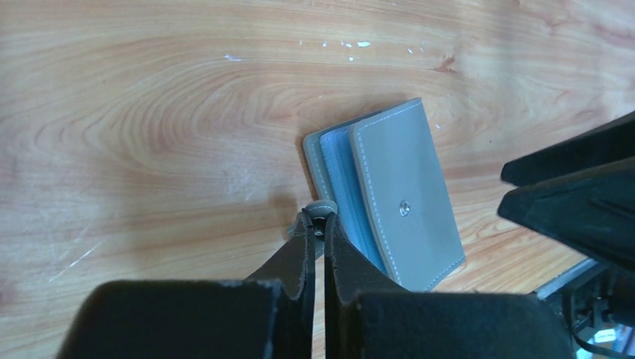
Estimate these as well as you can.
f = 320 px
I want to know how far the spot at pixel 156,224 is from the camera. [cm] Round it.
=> 13 centimetres
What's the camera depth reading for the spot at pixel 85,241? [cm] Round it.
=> 12 centimetres
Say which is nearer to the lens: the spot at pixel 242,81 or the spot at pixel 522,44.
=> The spot at pixel 242,81
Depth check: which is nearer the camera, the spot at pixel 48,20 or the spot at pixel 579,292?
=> The spot at pixel 48,20
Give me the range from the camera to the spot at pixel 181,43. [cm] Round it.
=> 14 centimetres
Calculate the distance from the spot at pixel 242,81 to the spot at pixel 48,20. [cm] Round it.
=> 7 centimetres
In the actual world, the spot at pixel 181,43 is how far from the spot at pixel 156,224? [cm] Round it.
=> 8 centimetres
